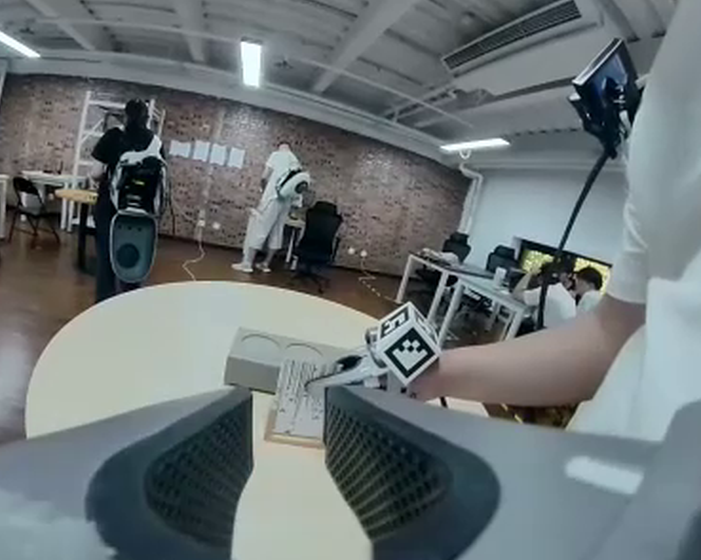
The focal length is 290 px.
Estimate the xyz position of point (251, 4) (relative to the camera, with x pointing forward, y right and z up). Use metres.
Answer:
(1.882, -0.793, 2.616)

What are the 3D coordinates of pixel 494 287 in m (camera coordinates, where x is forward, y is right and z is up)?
(2.647, 1.328, -0.088)

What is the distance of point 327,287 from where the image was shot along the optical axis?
11.941 feet

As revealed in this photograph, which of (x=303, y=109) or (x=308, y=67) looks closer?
(x=308, y=67)

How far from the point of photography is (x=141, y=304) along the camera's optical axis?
2.111 feet

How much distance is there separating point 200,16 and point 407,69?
239.9cm

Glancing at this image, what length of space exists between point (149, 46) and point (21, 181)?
2.564m

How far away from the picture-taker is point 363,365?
16.96 inches

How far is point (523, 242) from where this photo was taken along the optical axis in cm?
435.9

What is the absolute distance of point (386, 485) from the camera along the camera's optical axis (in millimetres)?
88

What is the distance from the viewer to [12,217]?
2120 millimetres

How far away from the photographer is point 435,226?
5.058 metres

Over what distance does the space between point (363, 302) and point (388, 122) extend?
2604mm

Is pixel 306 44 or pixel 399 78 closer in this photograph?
pixel 306 44

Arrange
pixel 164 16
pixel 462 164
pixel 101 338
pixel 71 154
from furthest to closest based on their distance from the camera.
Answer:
pixel 462 164 > pixel 71 154 > pixel 164 16 > pixel 101 338

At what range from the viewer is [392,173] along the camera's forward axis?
4454mm

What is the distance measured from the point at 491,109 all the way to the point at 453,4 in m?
1.498

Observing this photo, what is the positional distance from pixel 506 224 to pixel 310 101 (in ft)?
11.742

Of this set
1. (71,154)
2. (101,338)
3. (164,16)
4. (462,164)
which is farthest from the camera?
(462,164)

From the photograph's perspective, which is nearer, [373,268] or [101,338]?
[101,338]

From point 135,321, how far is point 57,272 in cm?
231.6

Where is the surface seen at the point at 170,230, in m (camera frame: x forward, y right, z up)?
(3.549, -2.579, 0.676)

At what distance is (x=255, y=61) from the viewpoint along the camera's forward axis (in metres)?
2.068
